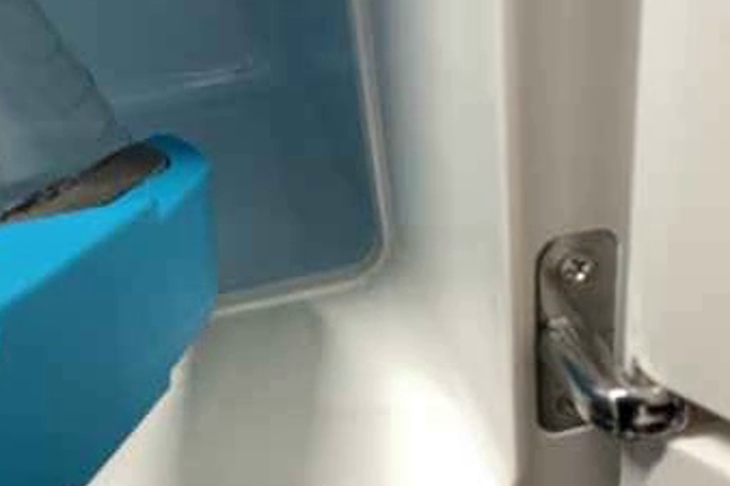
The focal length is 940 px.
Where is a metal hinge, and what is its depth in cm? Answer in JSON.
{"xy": [599, 392], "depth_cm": 12.7}
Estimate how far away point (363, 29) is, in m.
0.185
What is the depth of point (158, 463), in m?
0.177
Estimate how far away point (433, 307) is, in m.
0.182
